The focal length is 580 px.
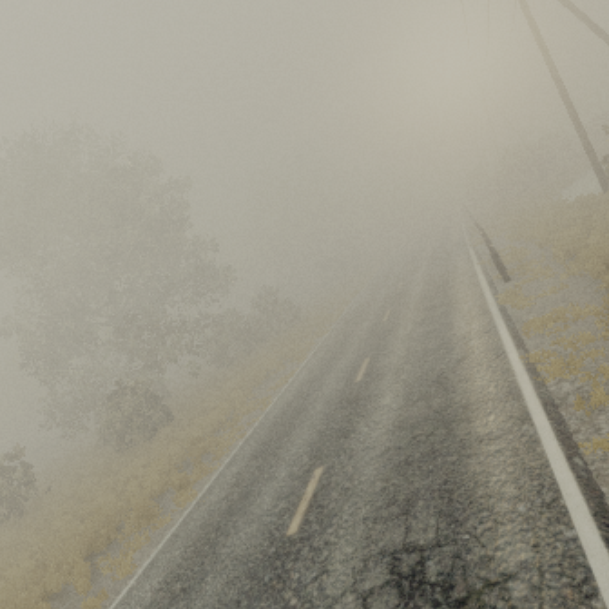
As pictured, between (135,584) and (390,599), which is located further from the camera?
(135,584)

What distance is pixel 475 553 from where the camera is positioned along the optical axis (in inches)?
240

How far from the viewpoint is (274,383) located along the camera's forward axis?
935 inches

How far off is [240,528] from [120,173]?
25559 mm

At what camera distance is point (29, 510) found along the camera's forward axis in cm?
2292

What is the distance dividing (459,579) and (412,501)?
1.95m

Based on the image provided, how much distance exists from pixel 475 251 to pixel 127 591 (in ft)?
80.5

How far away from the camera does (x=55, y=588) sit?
11703 mm

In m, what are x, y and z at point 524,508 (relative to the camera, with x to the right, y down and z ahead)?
(2.29, 2.22, 6.57)

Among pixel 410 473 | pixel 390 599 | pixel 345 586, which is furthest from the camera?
pixel 410 473

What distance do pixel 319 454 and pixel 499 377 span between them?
3.50 m

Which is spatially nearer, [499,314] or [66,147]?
[499,314]

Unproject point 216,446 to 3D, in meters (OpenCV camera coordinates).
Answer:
(-2.81, 4.48, 17.62)

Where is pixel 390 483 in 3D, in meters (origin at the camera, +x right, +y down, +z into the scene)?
(1.18, 2.61, 8.55)

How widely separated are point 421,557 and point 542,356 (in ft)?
19.2

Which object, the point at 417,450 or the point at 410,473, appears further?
the point at 417,450

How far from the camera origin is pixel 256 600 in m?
6.99

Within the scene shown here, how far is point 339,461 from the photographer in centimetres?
1036

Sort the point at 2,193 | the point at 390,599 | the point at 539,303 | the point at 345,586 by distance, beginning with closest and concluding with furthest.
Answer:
1. the point at 390,599
2. the point at 345,586
3. the point at 539,303
4. the point at 2,193

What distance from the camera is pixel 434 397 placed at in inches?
448
